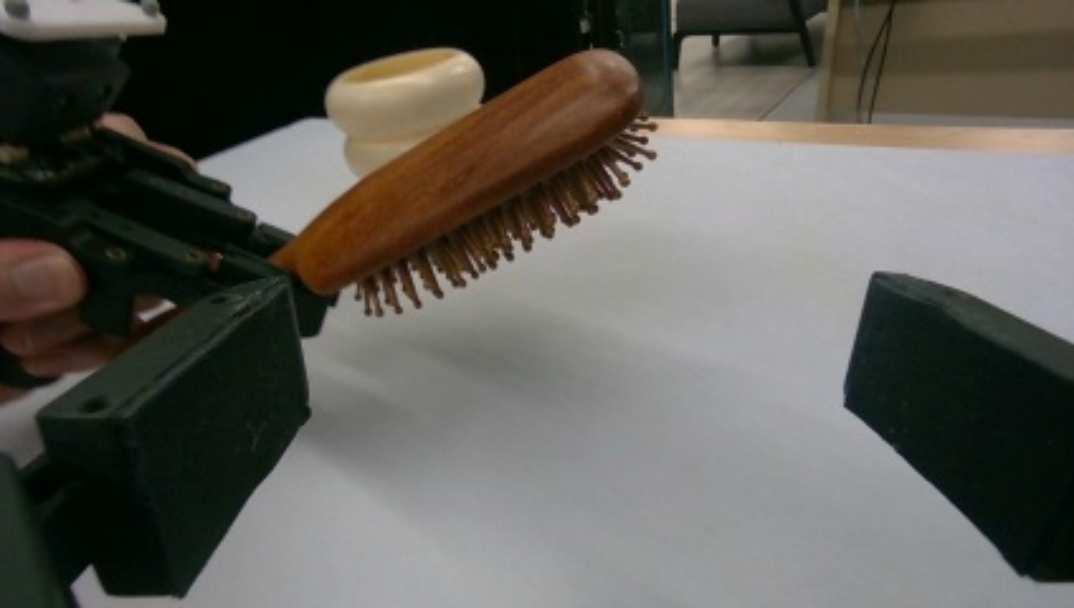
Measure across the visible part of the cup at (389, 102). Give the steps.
Physical size ~ 9.3 cm
Edges: (342, 131), (469, 54)
Size in the image = sqrt((469 - 342)**2 + (131 - 54)**2) = 149 px
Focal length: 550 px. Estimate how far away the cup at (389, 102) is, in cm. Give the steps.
Depth = focal length * physical size / size in the image = 550 * 9.3 / 149 = 34.3 cm
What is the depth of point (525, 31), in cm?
152.3
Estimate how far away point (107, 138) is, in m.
0.21
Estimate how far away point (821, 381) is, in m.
0.20
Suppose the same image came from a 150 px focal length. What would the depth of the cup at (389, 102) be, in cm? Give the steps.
Depth = focal length * physical size / size in the image = 150 * 9.3 / 149 = 9.4 cm
